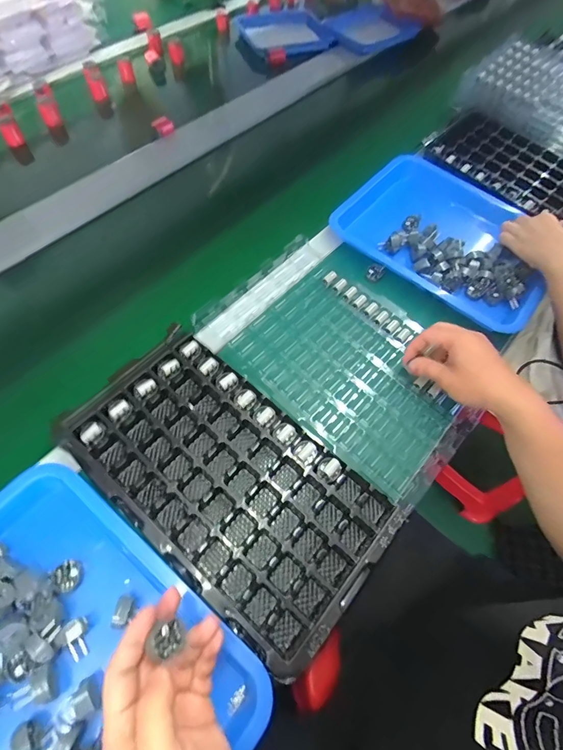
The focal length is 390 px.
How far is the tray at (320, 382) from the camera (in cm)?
52.8
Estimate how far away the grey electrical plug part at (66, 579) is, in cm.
38.7
